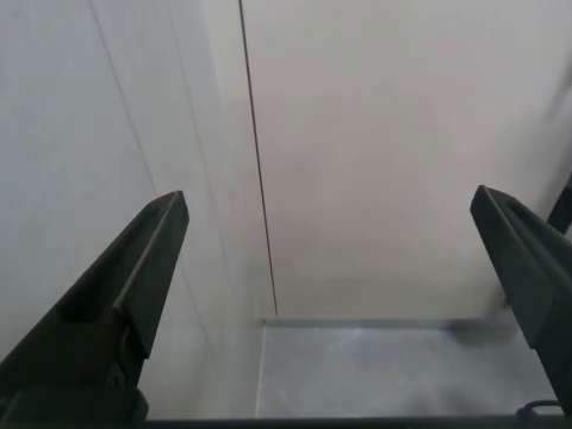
Query: Say which is more distant from the camera: point <539, 199> or point <418, 321>.
Result: Point <418, 321> is deeper.
Query: Say which is more distant from the camera: point <114, 150> or point <391, 49>.
Result: Point <391, 49> is deeper.
Query: Say which is more distant from the camera: point <225, 315> or point <306, 63>.
Result: Point <225, 315> is deeper.
Query: From the camera's point of view, is point <533, 107> more than 30 cm away? Return a boolean.
Result: True
Query: Can you measure point <533, 107> to point <391, 49>?
Result: Close to 19.5 cm.
Query: Measure the straight-line distance from point <114, 150> to point <225, 315>.
Result: Close to 31.8 cm.
Query: Tell me the distance between point <539, 199> and point <306, 63>.
Result: Estimated: 39.7 cm.
